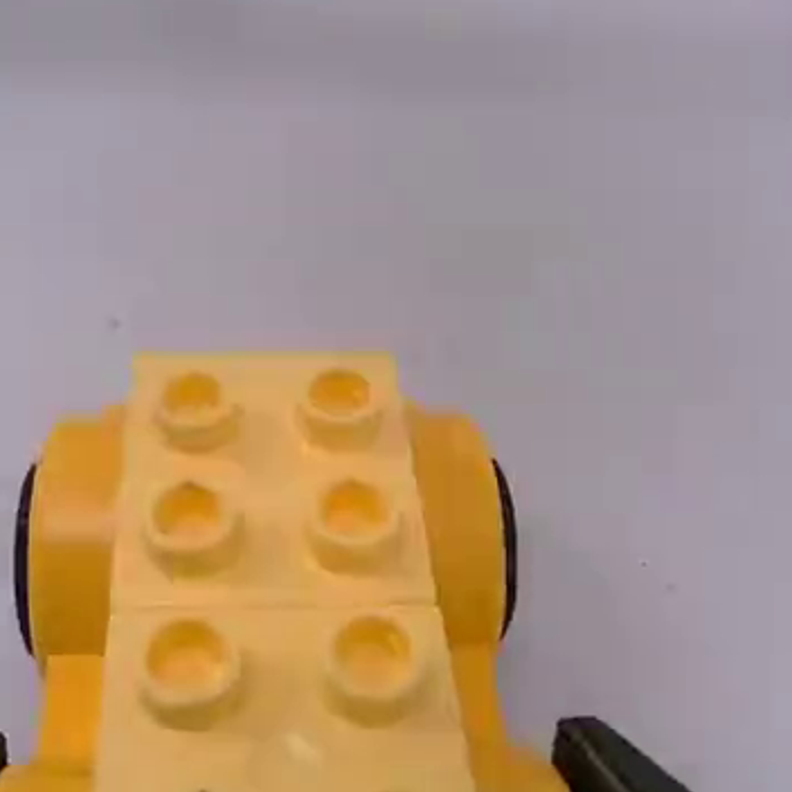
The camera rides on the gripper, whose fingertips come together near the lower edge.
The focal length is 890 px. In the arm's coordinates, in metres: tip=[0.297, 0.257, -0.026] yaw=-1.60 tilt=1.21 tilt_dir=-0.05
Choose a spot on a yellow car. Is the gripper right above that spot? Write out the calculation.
Yellow car: at (271, 599)
Where the gripper would land: (290, 774)
Offset right in the picture ≈ -0.002 m
Offset up in the picture ≈ 0.007 m
Picture right, in the arm's axes = (cos(yaw), sin(yaw)) = (cos(-1.60), sin(-1.60)) = (-0.029, -1.000)
Picture up, in the arm's axes = (-sin(yaw), cos(yaw)) = (1.000, -0.029)
Move = offset right * picture right + offset up * picture up = -0.002 * (-0.029, -1.000) + 0.007 * (1.000, -0.029) = (0.007, 0.002) m
New position = tip + move = (0.297, 0.257) + (0.007, 0.002) = (0.304, 0.259) m
Length of the move = sqrt(0.007^2 + 0.002^2) = 0.007 m
Lined up (within 0.02 m)? 0.007 < 0.02, so yes
